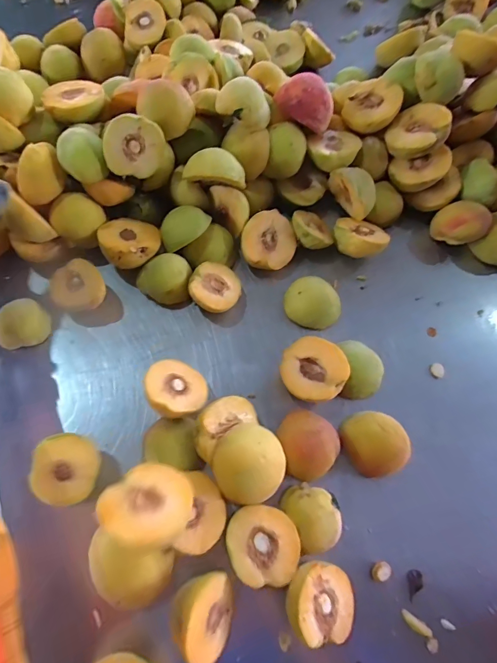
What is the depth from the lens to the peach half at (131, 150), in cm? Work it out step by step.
Edge pixels: (102, 145), (169, 145)
Physical size parallel to the image plane ≈ 7.0 cm
Size in pixels = 169 - 102 = 67 px
Focal length ≈ 380 px
Depth = focal length × physical size / size in pixels = 380 × 7.0 / 67 = 39.7 cm
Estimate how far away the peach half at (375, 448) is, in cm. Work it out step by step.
Edge pixels: (341, 444), (411, 444)
Physical size parallel to the image plane ≈ 6.6 cm
Size in pixels = 411 - 341 = 70 px
Depth = focal length × physical size / size in pixels = 380 × 6.6 / 70 = 35.8 cm
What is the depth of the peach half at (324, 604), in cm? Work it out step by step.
Edge pixels: (317, 560), (317, 648)
Physical size parallel to the image plane ≈ 7.0 cm
Size in pixels = 648 - 560 = 88 px
Depth = focal length × physical size / size in pixels = 380 × 7.0 / 88 = 30.2 cm
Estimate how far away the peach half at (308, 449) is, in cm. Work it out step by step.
Edge pixels: (308, 410), (308, 482)
Physical size parallel to the image plane ≈ 6.7 cm
Size in pixels = 482 - 410 = 72 px
Depth = focal length × physical size / size in pixels = 380 × 6.7 / 72 = 35.4 cm
